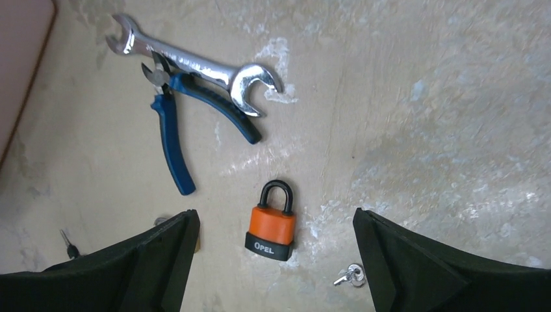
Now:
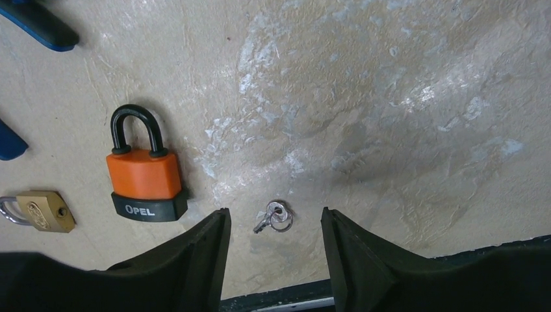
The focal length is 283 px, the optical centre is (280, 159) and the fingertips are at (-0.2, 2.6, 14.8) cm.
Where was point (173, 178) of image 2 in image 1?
[291, 231]
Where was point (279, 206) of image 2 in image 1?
[358, 268]
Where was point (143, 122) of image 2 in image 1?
[285, 192]
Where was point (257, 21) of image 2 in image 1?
[372, 152]
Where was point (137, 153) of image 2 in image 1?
[272, 210]
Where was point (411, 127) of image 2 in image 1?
[461, 233]
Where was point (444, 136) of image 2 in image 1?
[484, 244]
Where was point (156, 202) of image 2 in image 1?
[277, 245]
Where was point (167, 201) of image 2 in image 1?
[284, 246]
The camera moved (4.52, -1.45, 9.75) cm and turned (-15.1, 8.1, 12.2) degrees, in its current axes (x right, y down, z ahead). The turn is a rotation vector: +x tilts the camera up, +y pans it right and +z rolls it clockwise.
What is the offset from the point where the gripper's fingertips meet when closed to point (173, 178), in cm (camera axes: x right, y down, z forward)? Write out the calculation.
Match in image 1: (291, 231)
Lens distortion: small
With the camera's turn undone = (291, 231) rotated by (15.1, -8.1, -12.2) degrees = (258, 156)
Parallax in x = 258 - 173 = 85 px
Pixels from centre = 258 - 280 = -22 px
Depth = (focal length × move right - pixels from centre × move ahead) / parallax = (283 × 4.52 - (-22) × 9.75) / 85 = (1279.16 - (-214.5)) / 85 = 1493.66 / 85 = 17.6 cm
Right of the camera = (x - centre x) × depth / focal length = (173 - 280) × 17.6 / 283 = -6.7 cm
Down from the camera = (y - centre y) × depth / focal length = (178 - 159) × 17.6 / 283 = 1.2 cm
Offset = (right, down, depth) - fingertips = (-6.7, 1.2, 17.6) - (-0.2, 2.6, 14.8) = (-6.5, -1.4, 2.8) cm
Would the fingertips close on that exact spot? no
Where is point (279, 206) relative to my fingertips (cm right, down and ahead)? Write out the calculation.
Match in image 1: (358, 268)
Lens distortion: small
With the camera's turn undone = (358, 268) rotated by (15.1, -8.1, -12.2) degrees = (325, 174)
Parallax in x = 325 - 279 = 46 px
Pixels from centre = 325 - 280 = 45 px
Depth = (focal length × move right - pixels from centre × move ahead) / parallax = (283 × 4.52 - 45 × 9.75) / 46 = (1279.16 - 438.75) / 46 = 840.41 / 46 = 18.3 cm
Right of the camera = (x - centre x) × depth / focal length = (279 - 280) × 18.3 / 283 = -0.1 cm
Down from the camera = (y - centre y) × depth / focal length = (206 - 159) × 18.3 / 283 = 3.0 cm
Offset = (right, down, depth) - fingertips = (-0.1, 3.0, 18.3) - (-0.2, 2.6, 14.8) = (0.1, 0.4, 3.5) cm
Would the fingertips close on that exact spot? no
